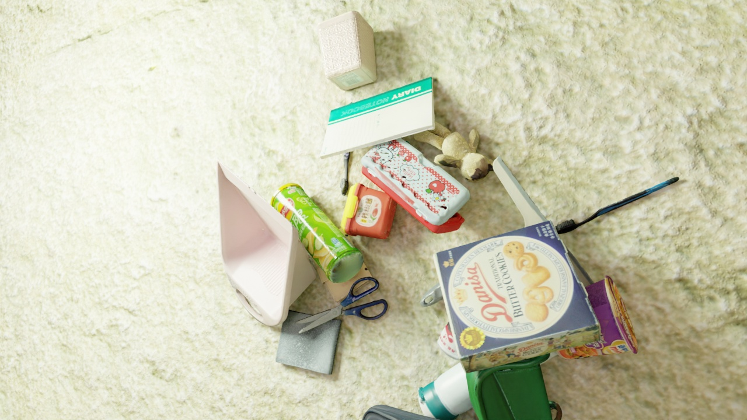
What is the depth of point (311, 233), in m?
0.92
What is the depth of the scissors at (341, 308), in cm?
93.6
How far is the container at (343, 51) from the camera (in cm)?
101.8
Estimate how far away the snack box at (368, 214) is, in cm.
93.9
